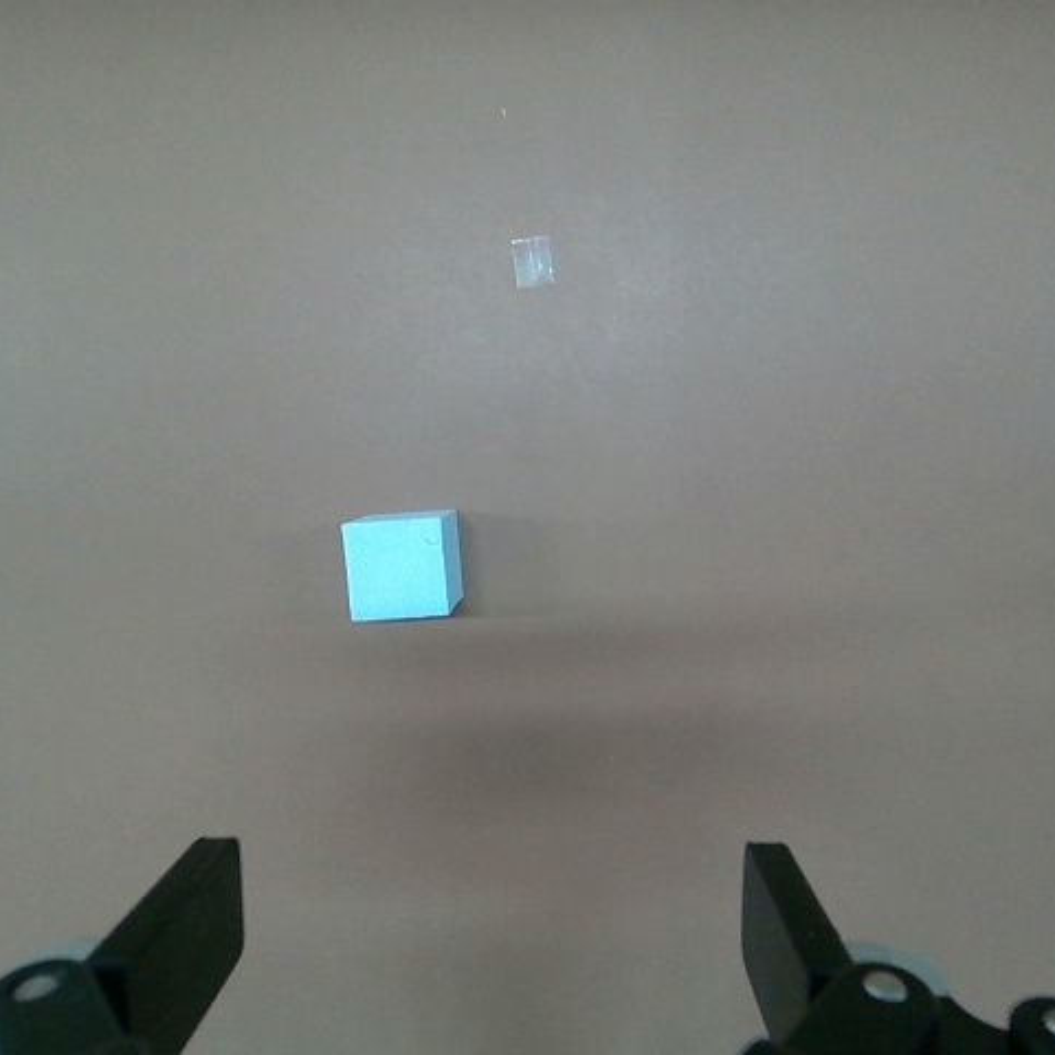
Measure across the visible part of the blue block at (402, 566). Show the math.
True span ≈ 6.4 cm
Endpoints: (399, 515), (406, 618)
Apparent span = sqrt((406 - 399)^2 + (618 - 515)^2) = 103 px
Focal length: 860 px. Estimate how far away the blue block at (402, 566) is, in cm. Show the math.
Distance from the camera = focal length * true span / apparent span = 860 * 6.4 / 103 = 53.4 cm
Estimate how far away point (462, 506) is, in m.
0.570
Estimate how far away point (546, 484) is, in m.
0.565
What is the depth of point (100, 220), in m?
0.552
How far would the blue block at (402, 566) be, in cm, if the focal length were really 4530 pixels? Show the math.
Distance from the camera = focal length * true span / apparent span = 4530 * 6.4 / 103 = 281.5 cm
